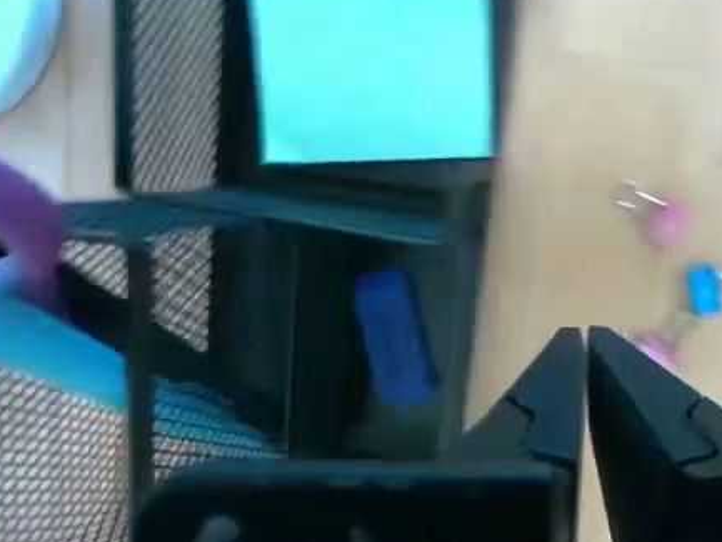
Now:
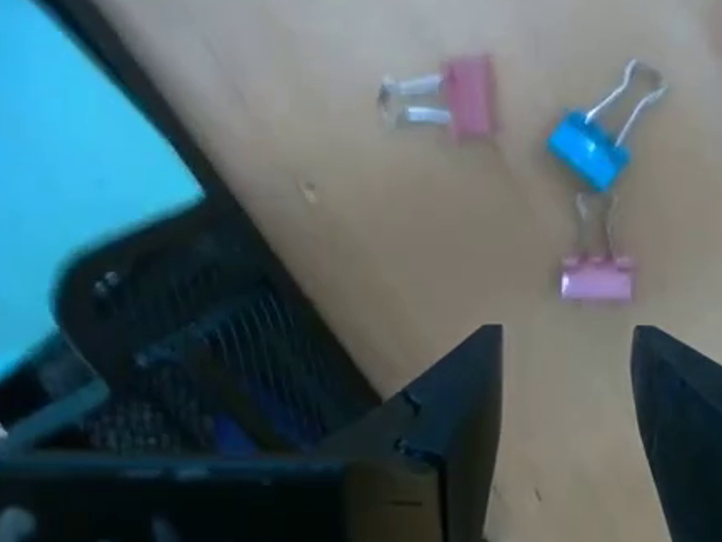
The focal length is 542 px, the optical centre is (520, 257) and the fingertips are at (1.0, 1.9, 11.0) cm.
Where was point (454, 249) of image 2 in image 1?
[591, 286]
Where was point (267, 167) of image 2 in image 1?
[531, 169]
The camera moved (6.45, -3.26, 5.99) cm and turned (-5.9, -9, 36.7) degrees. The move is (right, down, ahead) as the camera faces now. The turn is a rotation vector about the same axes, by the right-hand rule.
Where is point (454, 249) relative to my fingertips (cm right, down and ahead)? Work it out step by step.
Same point in image 1: (591, 286)
Lens distortion: small
With the camera's turn undone = (591, 286) rotated by (5.9, 9, -36.7) degrees = (661, 157)
Disparity in x = 661 − 454 = 207 px
Pixels from centre = 661 − 520 = 141 px
Depth = (focal length × move right − pixels from centre × move ahead) ÷ disparity = (542 × 6.45 − 141 × 5.99) ÷ 207 = (3495.9 − 844.59) ÷ 207 = 2651.31 ÷ 207 = 12.8 cm
Right of the camera = (x − centre x) × depth ÷ focal length = (454 − 520) × 12.8 ÷ 542 = -1.6 cm
Down from the camera = (y − centre y) × depth ÷ focal length = (249 − 257) × 12.8 ÷ 542 = -0.2 cm
Offset = (right, down, depth) − fingertips = (-1.6, -0.2, 12.8) − (1.0, 1.9, 11.0) = (-2.6, -2.1, 1.8) cm
Would closing now pinch that exact spot? no
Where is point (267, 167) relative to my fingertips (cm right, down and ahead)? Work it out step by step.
Same point in image 1: (531, 169)
Lens distortion: small
With the camera's turn undone = (531, 169) rotated by (5.9, 9, -36.7) degrees = (538, 98)
Disparity in x = 538 − 267 = 271 px
Pixels from centre = 538 − 520 = 18 px
Depth = (focal length × move right − pixels from centre × move ahead) ÷ disparity = (542 × 6.45 − 18 × 5.99) ÷ 271 = (3495.9 − 107.82) ÷ 271 = 3388.08 ÷ 271 = 12.5 cm
Right of the camera = (x − centre x) × depth ÷ focal length = (267 − 520) × 12.5 ÷ 542 = -5.8 cm
Down from the camera = (y − centre y) × depth ÷ focal length = (167 − 257) × 12.5 ÷ 542 = -2.1 cm
Offset = (right, down, depth) − fingertips = (-5.8, -2.1, 12.5) − (1.0, 1.9, 11.0) = (-6.8, -4.0, 1.5) cm
Would closing now pinch that exact spot? no
